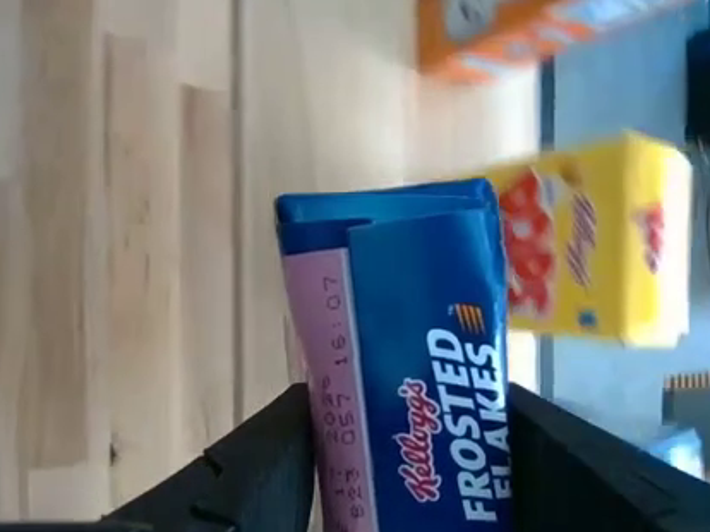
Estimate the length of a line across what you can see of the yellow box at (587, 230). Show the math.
Real span ~ 7.0 cm
Endpoints: (587, 146), (587, 335)
Span in pixels = 335 - 146 = 189 px
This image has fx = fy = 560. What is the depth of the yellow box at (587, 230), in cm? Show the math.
Distance from the camera = focal length * real span / span in pixels = 560 * 7.0 / 189 = 20.7 cm
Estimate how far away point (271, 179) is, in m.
0.249
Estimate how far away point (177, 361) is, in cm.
37.3
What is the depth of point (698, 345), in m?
2.580
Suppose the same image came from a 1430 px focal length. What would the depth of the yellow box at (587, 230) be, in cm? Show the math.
Distance from the camera = focal length * real span / span in pixels = 1430 * 7.0 / 189 = 53.0 cm
